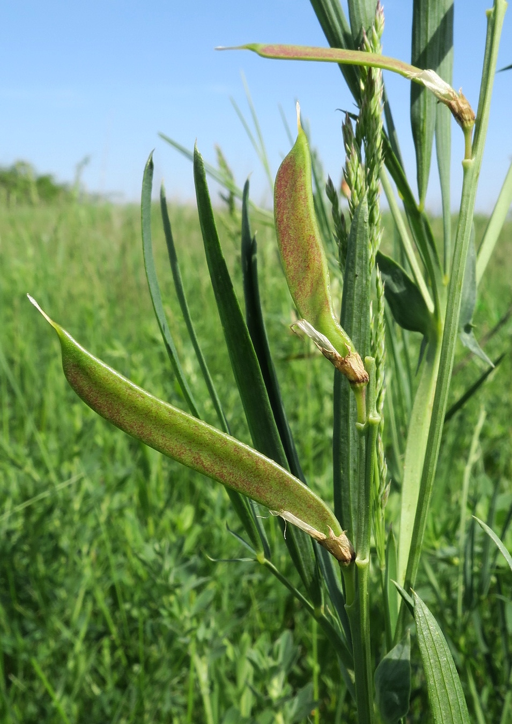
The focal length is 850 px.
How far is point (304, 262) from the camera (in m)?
0.11
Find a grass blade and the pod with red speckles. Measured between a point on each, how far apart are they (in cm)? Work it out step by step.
Grass blade: pixel (248, 372), depth ≈ 12.7 cm
Pod with red speckles: pixel (198, 444), depth ≈ 11.0 cm
Offset in the image plane ≈ 1.1 cm
Depth offset = 12.7 - 11.0 = 1.7 cm
Distance = sqrt(offset in the image plane^2 + depth offset^2) = sqrt(1.1^2 + 1.7^2) = 2.0 cm
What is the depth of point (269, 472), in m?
0.11
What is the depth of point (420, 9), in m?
0.14
